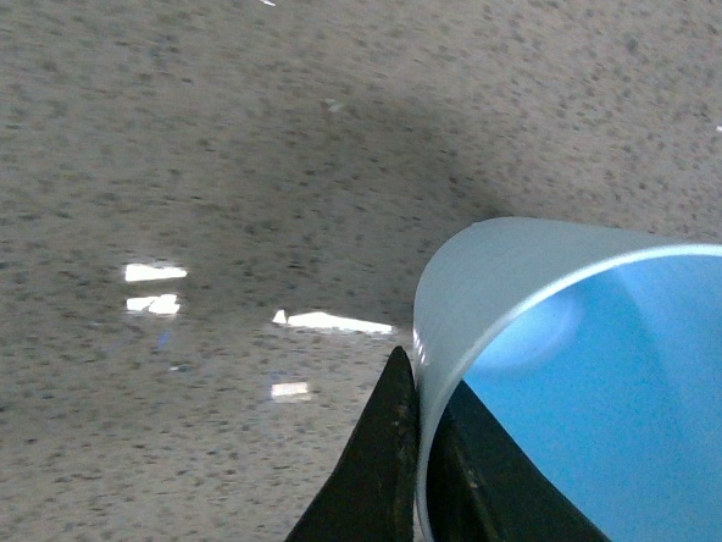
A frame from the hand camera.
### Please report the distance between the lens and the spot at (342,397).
Measured from the camera, the spot at (342,397) is 7.2 in away.

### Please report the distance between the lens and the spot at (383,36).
Measured from the camera, the spot at (383,36) is 6.4 in away.

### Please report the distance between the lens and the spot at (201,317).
Measured from the camera, the spot at (201,317) is 6.4 in away.

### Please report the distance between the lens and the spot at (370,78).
Measured from the camera, the spot at (370,78) is 6.4 in away.

